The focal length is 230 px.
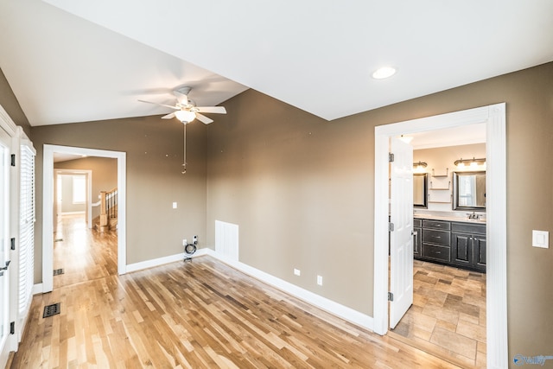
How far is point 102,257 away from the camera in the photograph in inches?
193

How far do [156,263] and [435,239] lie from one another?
5.59 metres

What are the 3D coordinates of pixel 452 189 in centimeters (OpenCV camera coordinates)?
(380, 11, 489)

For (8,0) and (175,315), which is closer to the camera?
(8,0)

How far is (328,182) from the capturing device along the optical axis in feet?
9.50

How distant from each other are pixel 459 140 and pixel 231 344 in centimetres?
553

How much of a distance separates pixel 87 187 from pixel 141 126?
6.24m

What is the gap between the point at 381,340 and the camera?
92.1 inches

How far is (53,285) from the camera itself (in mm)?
3502

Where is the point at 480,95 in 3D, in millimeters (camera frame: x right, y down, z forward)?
(1666, -726, 1843)

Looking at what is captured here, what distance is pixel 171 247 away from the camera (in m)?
4.71

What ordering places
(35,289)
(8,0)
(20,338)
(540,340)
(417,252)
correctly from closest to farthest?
(8,0), (540,340), (20,338), (35,289), (417,252)

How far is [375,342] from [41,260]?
183 inches

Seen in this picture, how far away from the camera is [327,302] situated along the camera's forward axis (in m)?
2.90

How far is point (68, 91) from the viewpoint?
2365 millimetres

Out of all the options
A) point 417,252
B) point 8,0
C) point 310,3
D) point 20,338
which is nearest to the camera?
point 310,3

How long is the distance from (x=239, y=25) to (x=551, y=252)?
2.52m

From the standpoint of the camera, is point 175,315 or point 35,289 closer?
point 175,315

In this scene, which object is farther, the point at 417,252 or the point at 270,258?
the point at 417,252

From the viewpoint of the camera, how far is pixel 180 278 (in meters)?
3.90

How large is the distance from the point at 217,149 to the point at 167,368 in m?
3.83

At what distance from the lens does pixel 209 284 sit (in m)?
3.68

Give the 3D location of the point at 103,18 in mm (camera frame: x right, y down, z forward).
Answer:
(-869, -832, 1134)
